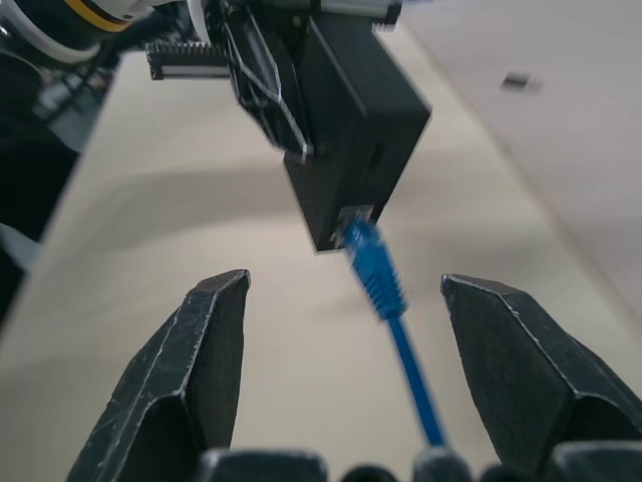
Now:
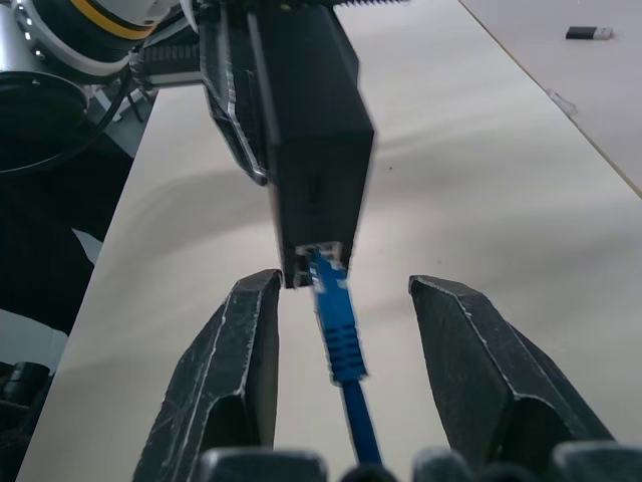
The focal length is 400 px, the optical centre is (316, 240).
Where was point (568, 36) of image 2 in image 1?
[505, 82]
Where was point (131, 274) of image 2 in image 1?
[81, 270]
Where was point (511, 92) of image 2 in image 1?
[457, 125]
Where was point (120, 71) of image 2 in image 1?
[87, 61]
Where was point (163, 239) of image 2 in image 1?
[116, 236]
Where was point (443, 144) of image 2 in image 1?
hidden
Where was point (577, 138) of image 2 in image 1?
[511, 170]
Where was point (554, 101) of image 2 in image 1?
[492, 137]
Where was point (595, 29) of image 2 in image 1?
[526, 80]
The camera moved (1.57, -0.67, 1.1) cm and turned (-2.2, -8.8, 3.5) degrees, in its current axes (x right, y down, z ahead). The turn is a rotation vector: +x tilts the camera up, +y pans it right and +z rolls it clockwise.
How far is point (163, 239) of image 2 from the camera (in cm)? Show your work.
Match in image 1: (116, 236)
Lens distortion: small
Corrected for the turn = (116, 236) rotated by (2.2, 8.8, -3.5) degrees = (187, 231)
Disparity in x = 187 - 163 = 24 px
Pixels from centre = 187 - 316 = -129 px
Depth = (focal length * move right - pixels from centre * move ahead) / disparity = (400 * 1.57 - (-129) * 1.1) / 24 = (628 - (-141.9)) / 24 = 769.9 / 24 = 32.1 cm
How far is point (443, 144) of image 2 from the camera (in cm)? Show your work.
Match in image 1: hidden, so can't triangulate
Depth ≈ 30.2 cm
